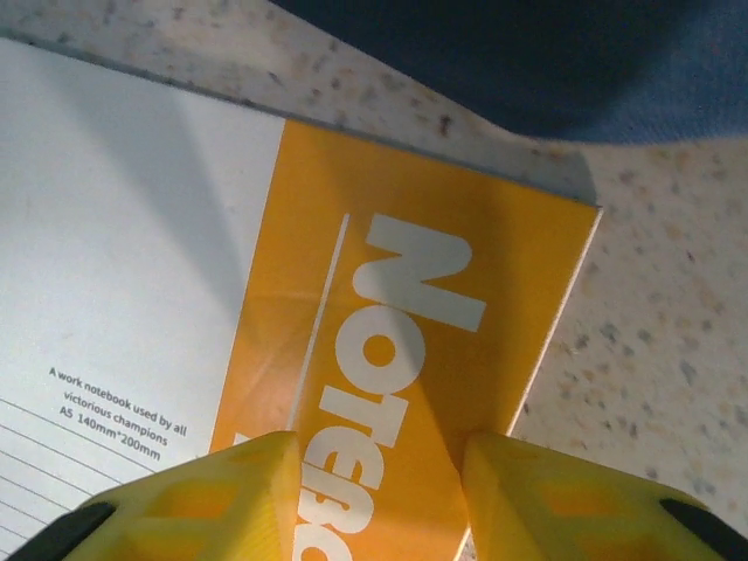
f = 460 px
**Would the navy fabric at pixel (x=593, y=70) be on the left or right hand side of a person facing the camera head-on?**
Left.

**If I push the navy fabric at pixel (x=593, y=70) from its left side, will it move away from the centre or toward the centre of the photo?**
Away from the centre.

